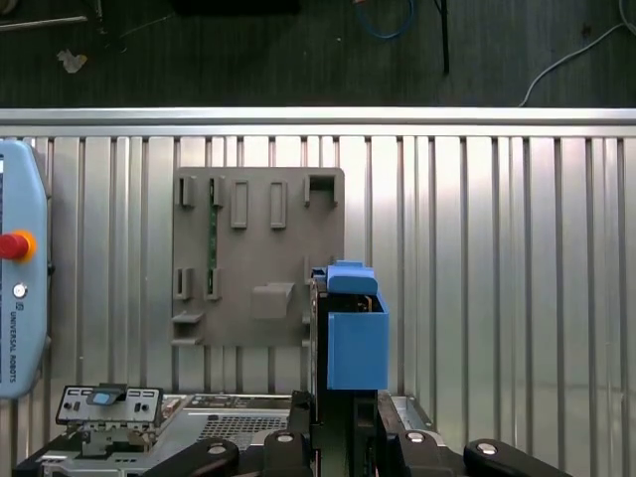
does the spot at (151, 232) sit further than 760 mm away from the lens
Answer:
Nope
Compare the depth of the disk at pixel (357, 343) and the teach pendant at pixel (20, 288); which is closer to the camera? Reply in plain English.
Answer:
Should be the disk.
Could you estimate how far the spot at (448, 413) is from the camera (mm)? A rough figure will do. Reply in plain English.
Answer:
About 482 mm.
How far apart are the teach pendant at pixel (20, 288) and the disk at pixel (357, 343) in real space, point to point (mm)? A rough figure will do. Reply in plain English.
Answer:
Estimated: 472 mm.
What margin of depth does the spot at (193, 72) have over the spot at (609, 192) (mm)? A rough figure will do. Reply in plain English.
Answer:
Depth difference is 822 mm.
